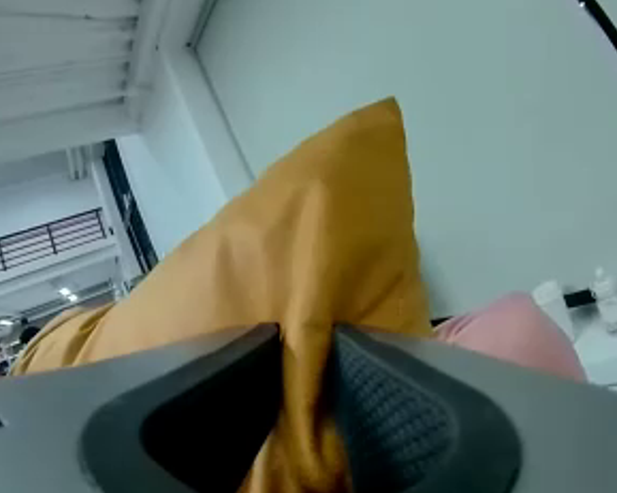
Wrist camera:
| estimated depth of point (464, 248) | 1.069 m. |
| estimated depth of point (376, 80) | 1.024 m. |
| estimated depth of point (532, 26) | 0.610 m. |
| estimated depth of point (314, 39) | 1.132 m. |
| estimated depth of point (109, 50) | 1.848 m. |
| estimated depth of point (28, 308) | 5.745 m. |
